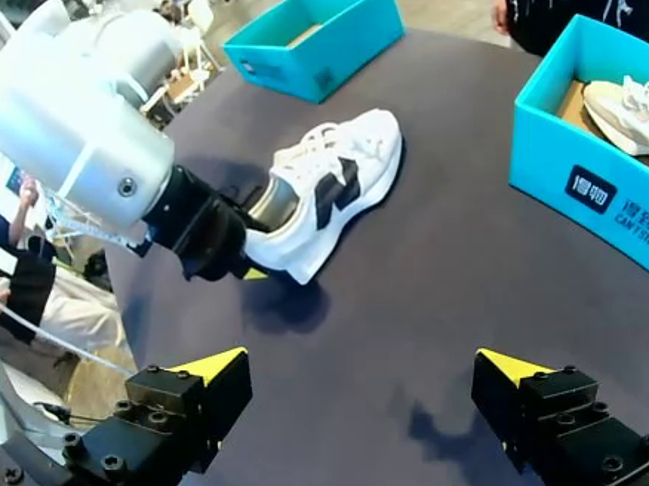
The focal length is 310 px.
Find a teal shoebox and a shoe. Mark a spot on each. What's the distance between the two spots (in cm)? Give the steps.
Teal shoebox: pixel (606, 203), depth ≈ 26.3 cm
Shoe: pixel (337, 174), depth ≈ 37.9 cm
Gap in the image plane ≈ 30.1 cm
Depth gap = 37.9 − 26.3 = 11.6 cm
Distance = √(gap in the image plane² + depth gap²) = √(30.1² + 11.6²) = 32.3 cm
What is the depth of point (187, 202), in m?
0.25
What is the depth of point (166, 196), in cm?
23.2
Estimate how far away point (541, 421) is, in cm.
6.0
